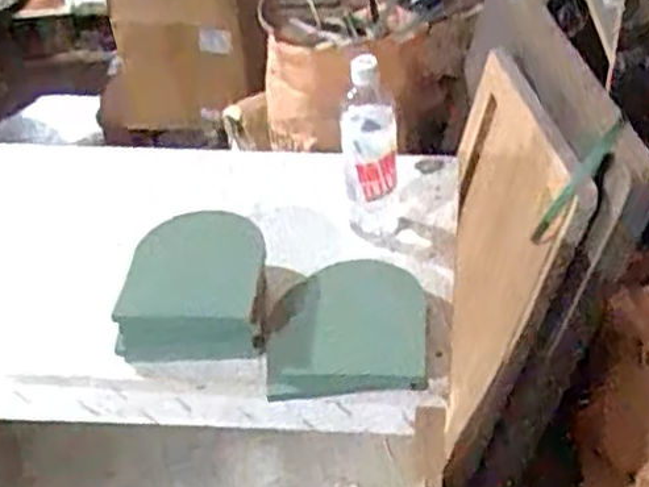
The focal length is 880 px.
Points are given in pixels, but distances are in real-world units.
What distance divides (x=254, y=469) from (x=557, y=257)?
30.37 inches

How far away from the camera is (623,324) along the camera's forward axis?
1.36m

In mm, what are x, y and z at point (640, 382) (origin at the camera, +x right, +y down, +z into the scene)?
(516, 227, 1404)

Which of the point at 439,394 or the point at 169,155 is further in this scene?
the point at 169,155

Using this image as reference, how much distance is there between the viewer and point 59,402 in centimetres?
130.6

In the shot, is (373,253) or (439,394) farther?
(373,253)

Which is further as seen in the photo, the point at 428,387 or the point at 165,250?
the point at 165,250

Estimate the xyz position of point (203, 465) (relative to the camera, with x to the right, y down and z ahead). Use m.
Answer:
(-0.233, 0.428, 1.701)

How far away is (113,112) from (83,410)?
1.68 meters

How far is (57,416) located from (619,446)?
91.4cm

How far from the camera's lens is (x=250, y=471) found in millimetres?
1706

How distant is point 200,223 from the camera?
102.7cm

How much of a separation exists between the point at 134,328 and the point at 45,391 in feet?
1.42

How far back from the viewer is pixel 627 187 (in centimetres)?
116.5

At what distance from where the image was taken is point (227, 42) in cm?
237.1

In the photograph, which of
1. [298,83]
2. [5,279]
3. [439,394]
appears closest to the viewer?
[439,394]

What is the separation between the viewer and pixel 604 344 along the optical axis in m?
1.39

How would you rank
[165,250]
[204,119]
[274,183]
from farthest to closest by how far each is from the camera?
[204,119]
[274,183]
[165,250]

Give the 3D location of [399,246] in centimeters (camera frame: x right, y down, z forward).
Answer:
(9.3, 0.4, 108.3)

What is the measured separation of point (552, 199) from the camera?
125.6 cm

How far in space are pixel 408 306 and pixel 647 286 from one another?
0.52 metres

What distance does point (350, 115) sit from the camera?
40.26 inches

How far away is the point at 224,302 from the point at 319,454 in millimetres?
854
